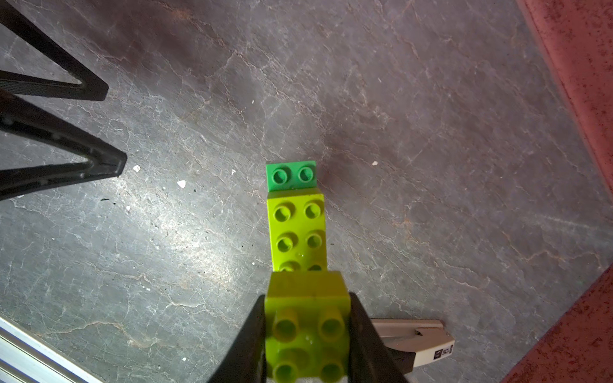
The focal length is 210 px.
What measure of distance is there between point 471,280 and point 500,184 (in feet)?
0.48

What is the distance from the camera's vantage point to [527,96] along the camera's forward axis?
31.4cm

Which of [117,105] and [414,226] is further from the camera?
[414,226]

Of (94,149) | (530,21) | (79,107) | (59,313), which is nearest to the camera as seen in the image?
(94,149)

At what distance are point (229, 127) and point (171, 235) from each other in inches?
5.46

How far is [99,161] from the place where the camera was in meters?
0.12

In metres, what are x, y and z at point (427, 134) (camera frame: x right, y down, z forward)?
(0.171, -0.068, 0.295)

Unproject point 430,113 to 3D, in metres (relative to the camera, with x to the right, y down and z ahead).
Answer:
(0.173, -0.094, 0.292)

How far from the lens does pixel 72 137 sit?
106 millimetres

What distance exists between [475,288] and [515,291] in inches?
3.22

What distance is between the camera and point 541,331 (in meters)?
0.39

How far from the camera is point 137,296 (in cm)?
26.0

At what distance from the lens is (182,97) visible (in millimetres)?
238

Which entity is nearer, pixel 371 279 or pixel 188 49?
pixel 188 49

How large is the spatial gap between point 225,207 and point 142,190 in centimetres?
9.1

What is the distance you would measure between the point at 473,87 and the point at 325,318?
14.22 inches

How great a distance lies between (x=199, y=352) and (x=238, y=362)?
0.30 metres

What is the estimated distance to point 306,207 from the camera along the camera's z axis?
0.12 m

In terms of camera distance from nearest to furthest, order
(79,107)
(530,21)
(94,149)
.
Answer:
(94,149) → (79,107) → (530,21)

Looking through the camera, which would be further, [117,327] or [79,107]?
[117,327]

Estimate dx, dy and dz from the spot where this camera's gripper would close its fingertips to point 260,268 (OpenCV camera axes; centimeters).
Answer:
(-5.7, 4.9, 18.7)

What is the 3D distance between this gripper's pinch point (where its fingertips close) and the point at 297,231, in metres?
0.04

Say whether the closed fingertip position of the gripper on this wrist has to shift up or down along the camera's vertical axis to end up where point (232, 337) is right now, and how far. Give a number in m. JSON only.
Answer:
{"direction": "down", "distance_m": 0.137}

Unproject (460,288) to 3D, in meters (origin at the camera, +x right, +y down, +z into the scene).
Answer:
(0.251, 0.150, 0.343)

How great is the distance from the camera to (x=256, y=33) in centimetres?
24.2

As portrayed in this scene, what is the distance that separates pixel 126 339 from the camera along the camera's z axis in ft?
0.87

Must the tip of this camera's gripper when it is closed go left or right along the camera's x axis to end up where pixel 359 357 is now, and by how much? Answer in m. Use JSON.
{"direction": "right", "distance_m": 0.019}
